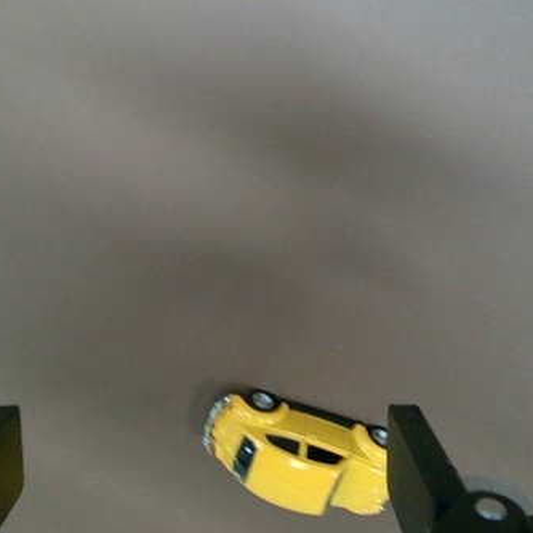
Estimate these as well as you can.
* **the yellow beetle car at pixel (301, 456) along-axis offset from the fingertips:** 5.8in.
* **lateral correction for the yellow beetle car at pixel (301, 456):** Right.
